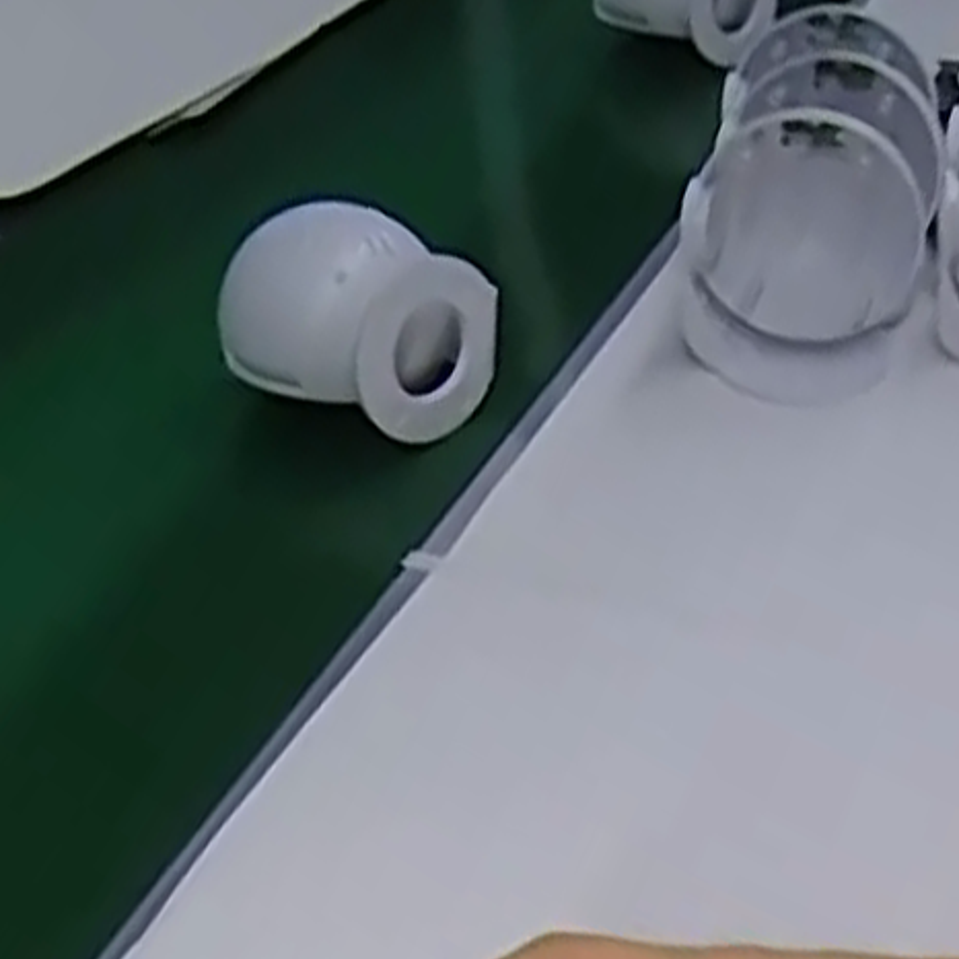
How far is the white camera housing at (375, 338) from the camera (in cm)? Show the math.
Edge pixels: (227, 267), (495, 368)
Physical size ~ 13.8 cm
Apparent size = sqrt((495 - 227)**2 + (368 - 267)**2) = 286 px
Focal length ~ 1570 px
Distance = focal length * physical size / apparent size = 1570 * 13.8 / 286 = 75.8 cm
